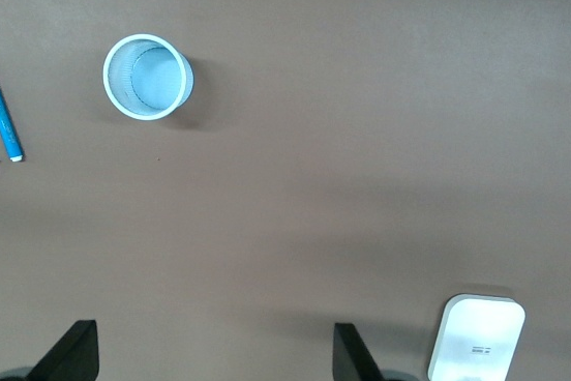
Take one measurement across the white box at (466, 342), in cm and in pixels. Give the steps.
True span ≈ 12.8 cm
Endpoints: (436, 334), (514, 355)
Span in the image = √((514 - 436)² + (355 - 334)²) = 81 px
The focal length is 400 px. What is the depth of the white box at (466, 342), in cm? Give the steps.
Depth = focal length × true span / span in the image = 400 × 12.8 / 81 = 63.2 cm
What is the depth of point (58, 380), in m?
0.118
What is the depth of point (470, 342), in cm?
61.2
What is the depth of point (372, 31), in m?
0.513
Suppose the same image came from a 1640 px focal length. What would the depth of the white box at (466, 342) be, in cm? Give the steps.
Depth = focal length × true span / span in the image = 1640 × 12.8 / 81 = 259.2 cm
